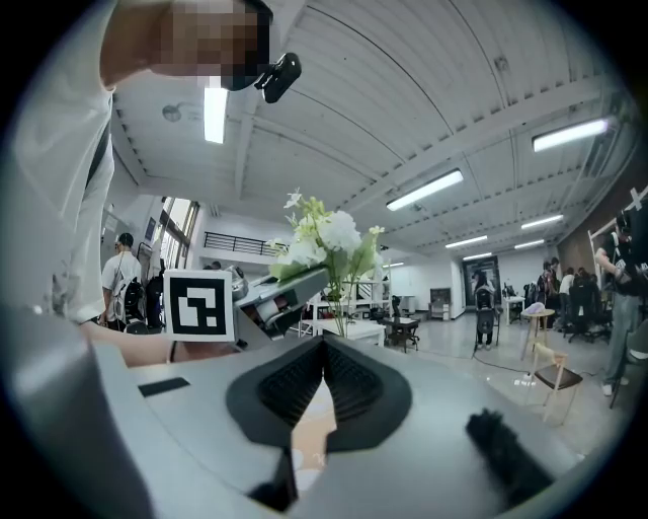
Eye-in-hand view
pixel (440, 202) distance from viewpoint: 256 cm.
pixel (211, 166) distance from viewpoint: 178 cm.
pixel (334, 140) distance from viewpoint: 155 cm.
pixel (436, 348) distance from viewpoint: 250 cm.
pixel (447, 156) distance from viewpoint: 130 cm.
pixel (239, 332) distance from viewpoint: 14 cm.
